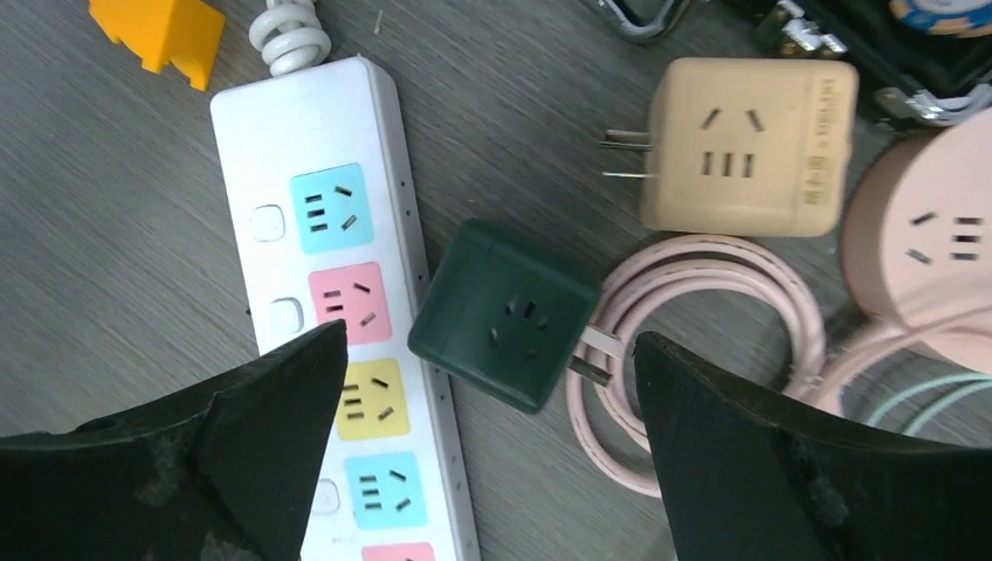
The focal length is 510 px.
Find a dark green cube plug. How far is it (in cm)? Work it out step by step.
Position in the image: (501, 321)
Edges: (434, 278), (573, 348)
Span in pixels = √((573 − 434)² + (348 − 278)²) = 156 px
Actual span ≈ 5.6 cm
Depth = focal length × actual span ÷ span in pixels = 510 × 5.6 ÷ 156 = 18.3 cm
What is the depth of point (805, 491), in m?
0.066
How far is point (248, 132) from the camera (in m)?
0.218
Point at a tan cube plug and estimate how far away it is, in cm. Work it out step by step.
Position in the image: (752, 116)
Edges: (652, 138), (850, 152)
Span in pixels = √((850 − 652)² + (152 − 138)²) = 198 px
Actual span ≈ 6.1 cm
Depth = focal length × actual span ÷ span in pixels = 510 × 6.1 ÷ 198 = 15.7 cm
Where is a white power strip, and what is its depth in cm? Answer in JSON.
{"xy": [308, 125], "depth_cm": 21.3}
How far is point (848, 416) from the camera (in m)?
0.215
